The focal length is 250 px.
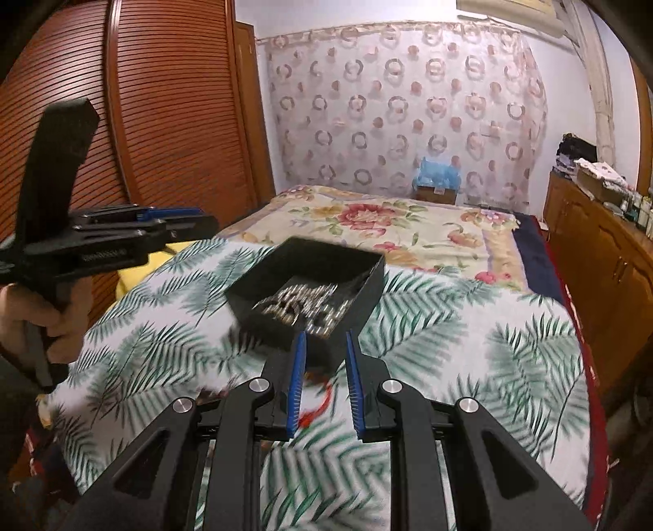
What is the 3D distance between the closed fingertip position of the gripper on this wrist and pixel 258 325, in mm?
128

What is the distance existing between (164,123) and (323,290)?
100.7 cm

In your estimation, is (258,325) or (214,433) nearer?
(214,433)

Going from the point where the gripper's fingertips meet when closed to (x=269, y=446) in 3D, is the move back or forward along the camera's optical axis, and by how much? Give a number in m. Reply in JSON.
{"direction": "forward", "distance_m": 0.037}

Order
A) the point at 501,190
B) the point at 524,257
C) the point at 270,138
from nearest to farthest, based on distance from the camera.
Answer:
the point at 524,257, the point at 501,190, the point at 270,138

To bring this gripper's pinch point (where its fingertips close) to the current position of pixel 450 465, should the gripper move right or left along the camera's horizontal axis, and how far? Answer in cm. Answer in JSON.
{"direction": "right", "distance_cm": 3.7}

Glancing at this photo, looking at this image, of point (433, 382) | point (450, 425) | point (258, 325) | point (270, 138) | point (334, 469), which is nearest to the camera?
point (450, 425)

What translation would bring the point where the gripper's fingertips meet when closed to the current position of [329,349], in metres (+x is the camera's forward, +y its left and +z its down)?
(0.065, -0.003, 0.022)

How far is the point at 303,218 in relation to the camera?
118.9 cm

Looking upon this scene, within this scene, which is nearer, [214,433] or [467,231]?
[214,433]

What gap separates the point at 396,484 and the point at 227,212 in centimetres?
133.8

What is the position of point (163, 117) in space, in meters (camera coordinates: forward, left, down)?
(0.711, 0.658, -0.646)

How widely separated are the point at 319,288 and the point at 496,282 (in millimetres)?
691

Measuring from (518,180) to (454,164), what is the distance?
0.55m

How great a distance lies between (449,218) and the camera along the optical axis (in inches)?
42.74

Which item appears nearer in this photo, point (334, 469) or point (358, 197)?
point (334, 469)

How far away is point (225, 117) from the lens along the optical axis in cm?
102.2

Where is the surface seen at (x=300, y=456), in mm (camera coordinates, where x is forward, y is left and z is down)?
(158, 20, 140)

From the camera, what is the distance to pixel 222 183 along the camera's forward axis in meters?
1.13

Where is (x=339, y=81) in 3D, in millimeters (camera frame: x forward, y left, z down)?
(1581, -116, -1558)

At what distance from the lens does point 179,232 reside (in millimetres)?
145

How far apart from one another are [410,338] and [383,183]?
197.6 cm

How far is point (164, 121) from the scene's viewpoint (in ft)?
2.38

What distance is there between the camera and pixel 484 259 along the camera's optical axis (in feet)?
2.62

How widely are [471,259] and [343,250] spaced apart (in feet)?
2.40

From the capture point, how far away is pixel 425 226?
1051 millimetres

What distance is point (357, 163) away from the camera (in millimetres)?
1962
